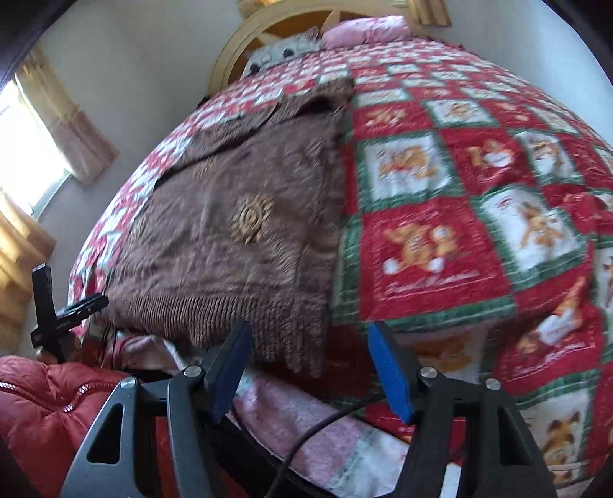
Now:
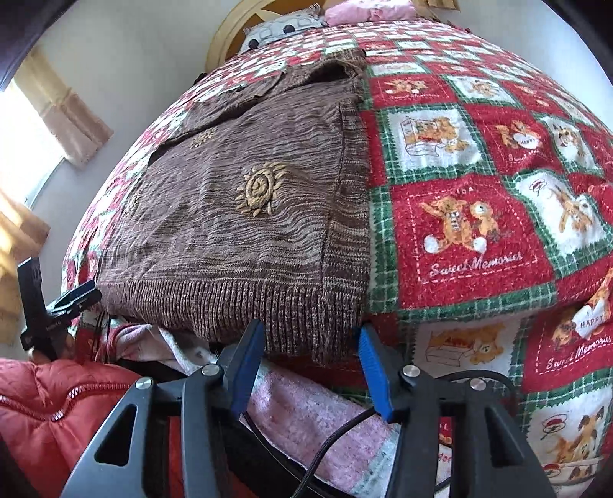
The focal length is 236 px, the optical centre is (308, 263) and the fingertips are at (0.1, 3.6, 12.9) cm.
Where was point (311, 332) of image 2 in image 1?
[285, 339]
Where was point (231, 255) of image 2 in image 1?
[225, 275]
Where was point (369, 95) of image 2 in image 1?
[350, 128]
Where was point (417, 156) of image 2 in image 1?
[389, 185]
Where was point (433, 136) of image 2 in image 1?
[405, 165]
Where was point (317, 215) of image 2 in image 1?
[294, 242]
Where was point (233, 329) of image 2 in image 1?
[222, 337]
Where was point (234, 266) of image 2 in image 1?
[227, 285]
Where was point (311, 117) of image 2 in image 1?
[298, 151]
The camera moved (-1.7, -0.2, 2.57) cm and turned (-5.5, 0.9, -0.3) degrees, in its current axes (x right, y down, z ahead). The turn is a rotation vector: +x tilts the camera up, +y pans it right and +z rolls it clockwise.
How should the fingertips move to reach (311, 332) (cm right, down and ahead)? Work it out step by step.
Match in image 1: (285, 339)
Lens distortion: small
With the camera's turn undone = (285, 339) rotated by (5.5, -0.9, 0.3) degrees = (282, 315)
Parallax in x = 282 - 311 = -29 px
Pixels from centre = 282 - 308 = -26 px
Depth = (focal length * move right - pixels from centre * move ahead) / parallax = (236 * (-1.7) - (-26) * 2.57) / (-29) = (-401.2 - (-66.82)) / (-29) = -334.38 / (-29) = 11.5 cm
Right of the camera = (x - centre x) * depth / focal length = (311 - 308) * 11.5 / 236 = 0.1 cm
Down from the camera = (y - centre y) * depth / focal length = (332 - 263) * 11.5 / 236 = 3.4 cm
Offset = (right, down, depth) - fingertips = (0.1, 3.4, 11.5) - (0.1, 3.6, 12.9) = (0.0, -0.2, -1.4) cm
If I closed now, would that point be between the fingertips? yes
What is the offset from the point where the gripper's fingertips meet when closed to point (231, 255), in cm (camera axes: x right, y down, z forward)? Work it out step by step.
Match in image 1: (225, 275)
Lens distortion: too large to triangulate
Estimated depth ~ 15.6 cm
Right of the camera ~ -5.3 cm
Down from the camera ~ -0.6 cm
Offset = (right, down, depth) - fingertips = (-5.3, -0.6, 15.6) - (0.1, 3.6, 12.9) = (-5.4, -4.2, 2.7) cm
If I closed now, would that point be between the fingertips? no
